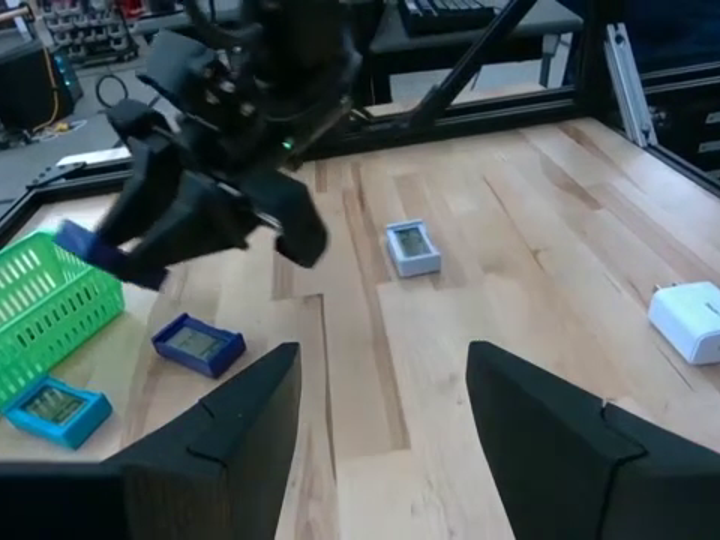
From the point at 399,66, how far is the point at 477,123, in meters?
Looks like 0.322 meters.

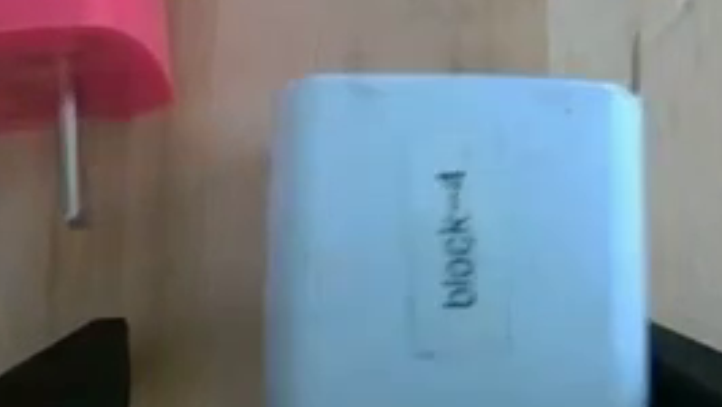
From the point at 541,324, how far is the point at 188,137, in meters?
Looks like 0.054 meters.

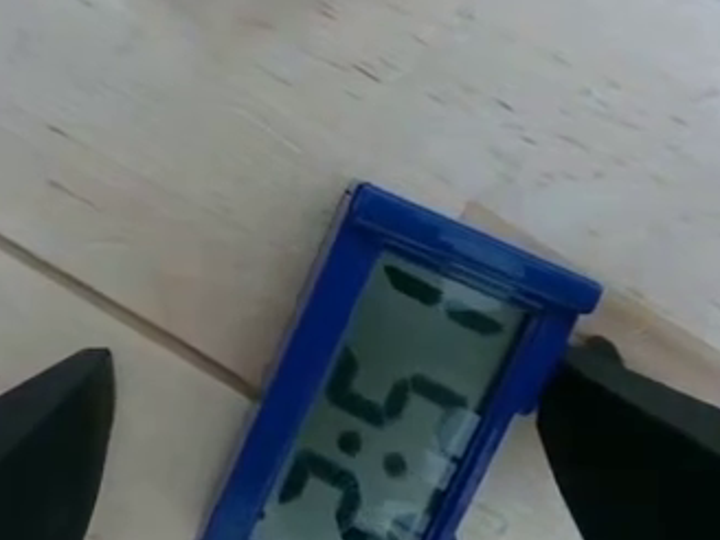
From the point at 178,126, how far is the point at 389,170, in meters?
Looks like 0.031 meters.

